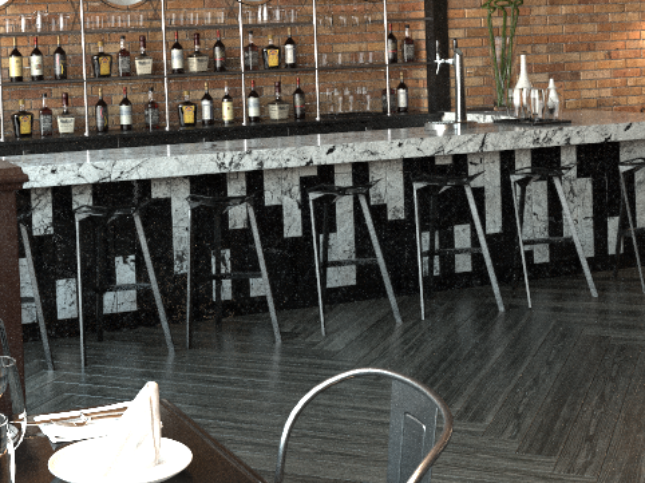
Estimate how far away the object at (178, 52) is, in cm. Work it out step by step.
Edge pixels: (177, 31), (177, 73)
Actual size ~ 29.5 cm
Size in pixels = 73 - 31 = 42 px
Focal length ~ 1190 px
Depth = focal length * actual size / size in pixels = 1190 * 29.5 / 42 = 835.8 cm
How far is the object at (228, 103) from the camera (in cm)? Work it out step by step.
Edge pixels: (226, 87), (229, 125)
Actual size ~ 27.0 cm
Size in pixels = sqrt((229 - 226)**2 + (125 - 87)**2) = 38 px
Depth = focal length * actual size / size in pixels = 1190 * 27.0 / 38 = 845.5 cm
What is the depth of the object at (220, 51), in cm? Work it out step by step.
Edge pixels: (219, 30), (219, 72)
Actual size ~ 29.2 cm
Size in pixels = 72 - 30 = 42 px
Depth = focal length * actual size / size in pixels = 1190 * 29.2 / 42 = 827.3 cm
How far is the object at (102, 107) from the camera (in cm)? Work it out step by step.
Edge pixels: (101, 88), (104, 132)
Actual size ~ 30.2 cm
Size in pixels = sqrt((104 - 101)**2 + (132 - 88)**2) = 44 px
Depth = focal length * actual size / size in pixels = 1190 * 30.2 / 44 = 816.8 cm
